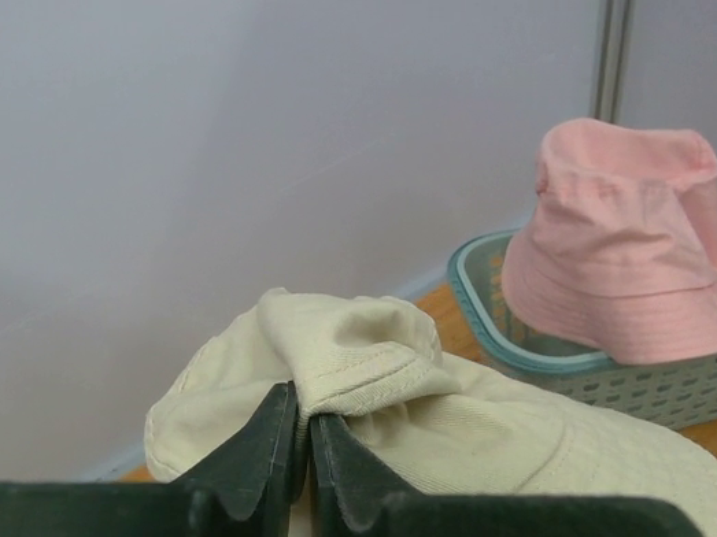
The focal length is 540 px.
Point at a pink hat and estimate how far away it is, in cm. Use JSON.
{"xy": [620, 266], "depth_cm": 38.3}
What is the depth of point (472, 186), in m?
0.762
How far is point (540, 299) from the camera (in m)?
0.458
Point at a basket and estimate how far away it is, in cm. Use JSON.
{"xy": [682, 393], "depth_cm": 48.0}
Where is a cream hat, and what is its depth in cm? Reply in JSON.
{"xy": [458, 428], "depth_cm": 14.1}
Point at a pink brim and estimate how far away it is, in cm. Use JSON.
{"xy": [666, 328], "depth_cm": 37.4}
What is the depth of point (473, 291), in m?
0.504
